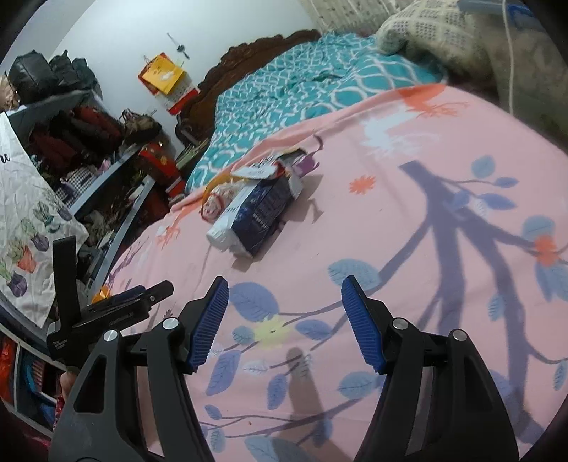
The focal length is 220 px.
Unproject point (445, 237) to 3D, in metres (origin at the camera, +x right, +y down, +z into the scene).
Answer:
(0.123, 0.007, 0.134)

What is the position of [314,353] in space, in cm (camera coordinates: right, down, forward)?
(2.2, 8.7, 13.5)

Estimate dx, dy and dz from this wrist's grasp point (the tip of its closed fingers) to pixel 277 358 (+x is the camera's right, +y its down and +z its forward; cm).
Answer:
(-0.6, 6.2, 1.6)

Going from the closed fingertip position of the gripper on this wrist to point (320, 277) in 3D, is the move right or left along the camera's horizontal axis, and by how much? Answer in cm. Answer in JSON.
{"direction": "right", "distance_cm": 2.9}

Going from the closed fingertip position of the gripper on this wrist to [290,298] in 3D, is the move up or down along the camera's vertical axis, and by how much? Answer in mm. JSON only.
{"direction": "down", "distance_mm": 22}

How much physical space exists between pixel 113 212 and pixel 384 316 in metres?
1.757

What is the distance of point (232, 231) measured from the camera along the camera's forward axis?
0.718ft

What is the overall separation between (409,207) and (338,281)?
9.2cm

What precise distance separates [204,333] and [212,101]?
2.264 metres

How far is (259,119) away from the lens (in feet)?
2.961

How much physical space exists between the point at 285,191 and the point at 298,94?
79.6cm

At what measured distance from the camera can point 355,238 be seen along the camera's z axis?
185 millimetres

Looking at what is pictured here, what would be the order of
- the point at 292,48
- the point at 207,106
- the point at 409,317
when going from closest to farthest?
the point at 409,317 < the point at 292,48 < the point at 207,106

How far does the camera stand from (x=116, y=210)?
1.244 meters

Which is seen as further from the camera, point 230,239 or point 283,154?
point 283,154

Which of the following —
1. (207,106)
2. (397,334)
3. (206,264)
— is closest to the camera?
(397,334)

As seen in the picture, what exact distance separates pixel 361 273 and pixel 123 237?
1.503 m

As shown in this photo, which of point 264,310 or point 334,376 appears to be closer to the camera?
point 334,376

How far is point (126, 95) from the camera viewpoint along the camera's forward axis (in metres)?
1.529

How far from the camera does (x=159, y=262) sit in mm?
394

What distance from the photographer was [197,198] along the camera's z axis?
21.58 inches

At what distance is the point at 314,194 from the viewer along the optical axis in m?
0.265

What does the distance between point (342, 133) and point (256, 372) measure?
14.76 inches

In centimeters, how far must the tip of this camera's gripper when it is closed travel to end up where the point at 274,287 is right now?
7.1

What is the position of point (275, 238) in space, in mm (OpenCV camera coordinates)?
(-10, 11, 247)

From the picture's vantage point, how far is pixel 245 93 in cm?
155.3

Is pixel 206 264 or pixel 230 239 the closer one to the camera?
pixel 230 239
